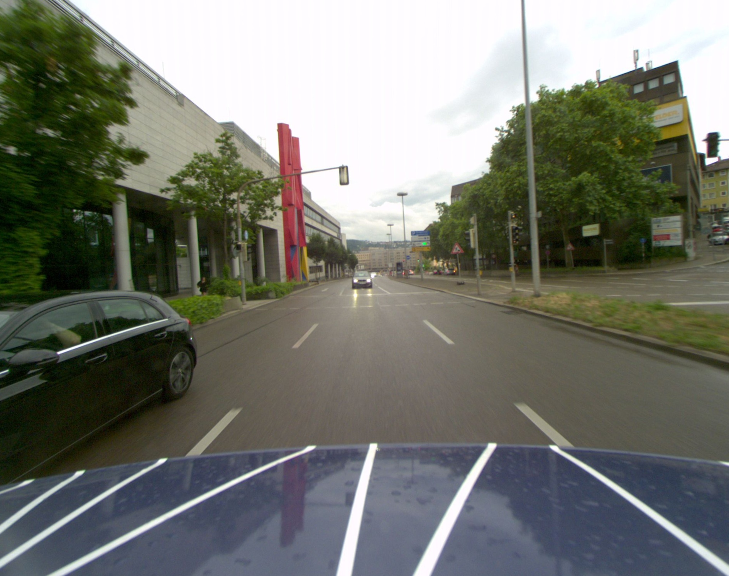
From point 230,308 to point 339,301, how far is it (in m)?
5.75

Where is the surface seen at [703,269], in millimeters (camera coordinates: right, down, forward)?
(24926, -1361, 24949)

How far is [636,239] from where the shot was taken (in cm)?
3287

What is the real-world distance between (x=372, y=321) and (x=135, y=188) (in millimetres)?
17706

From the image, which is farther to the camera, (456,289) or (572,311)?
(456,289)

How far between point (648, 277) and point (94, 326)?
30.2 metres

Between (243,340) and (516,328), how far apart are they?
263 inches

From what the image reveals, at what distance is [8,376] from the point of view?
3.48m

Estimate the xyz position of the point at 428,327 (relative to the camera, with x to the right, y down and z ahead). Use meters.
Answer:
(1.74, 1.03, 9.39)

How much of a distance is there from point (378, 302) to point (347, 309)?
2862 millimetres

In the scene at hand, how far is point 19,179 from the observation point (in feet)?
26.6

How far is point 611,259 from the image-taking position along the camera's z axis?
122ft

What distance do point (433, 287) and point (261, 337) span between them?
17.2 metres

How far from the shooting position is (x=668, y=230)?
31.0 metres

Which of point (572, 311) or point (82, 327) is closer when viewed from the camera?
point (82, 327)

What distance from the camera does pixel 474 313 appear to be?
11.4 m

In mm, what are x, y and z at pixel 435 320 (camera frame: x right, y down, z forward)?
(2163, 947, 10605)

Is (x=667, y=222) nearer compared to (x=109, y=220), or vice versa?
(x=109, y=220)

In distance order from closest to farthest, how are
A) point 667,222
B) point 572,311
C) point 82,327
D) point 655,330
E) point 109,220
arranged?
point 82,327
point 655,330
point 572,311
point 109,220
point 667,222

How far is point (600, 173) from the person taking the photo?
3299 centimetres

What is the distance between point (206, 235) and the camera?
162 ft

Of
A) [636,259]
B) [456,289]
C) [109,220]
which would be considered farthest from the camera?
[636,259]

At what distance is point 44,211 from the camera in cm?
907
